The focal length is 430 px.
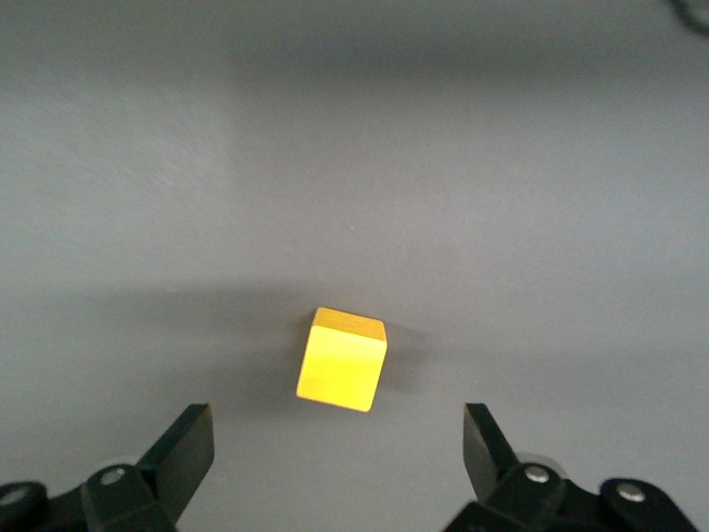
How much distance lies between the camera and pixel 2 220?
30.3 cm

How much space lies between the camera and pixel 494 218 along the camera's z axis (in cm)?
31.1

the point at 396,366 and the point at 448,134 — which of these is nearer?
the point at 448,134

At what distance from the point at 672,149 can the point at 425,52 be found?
19.2cm

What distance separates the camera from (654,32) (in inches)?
11.68

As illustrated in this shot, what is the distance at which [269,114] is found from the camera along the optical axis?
297 millimetres

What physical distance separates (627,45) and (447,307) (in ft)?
0.731

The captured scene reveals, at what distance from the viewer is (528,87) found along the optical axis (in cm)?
29.9

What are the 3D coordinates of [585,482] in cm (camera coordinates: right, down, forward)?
(18.4, 17.3, 34.2)

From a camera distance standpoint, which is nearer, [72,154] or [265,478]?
[72,154]

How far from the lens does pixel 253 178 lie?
30.3 cm

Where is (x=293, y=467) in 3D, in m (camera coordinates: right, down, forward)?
(-0.050, 0.156, 0.334)

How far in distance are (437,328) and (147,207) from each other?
8.95 inches

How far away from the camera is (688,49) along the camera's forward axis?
11.76 inches

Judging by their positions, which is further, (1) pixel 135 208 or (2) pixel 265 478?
(2) pixel 265 478

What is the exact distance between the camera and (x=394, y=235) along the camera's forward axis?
31.1cm

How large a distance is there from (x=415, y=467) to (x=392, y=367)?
85mm

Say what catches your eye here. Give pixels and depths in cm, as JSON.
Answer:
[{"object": "block", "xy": [341, 360], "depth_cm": 27.2}]
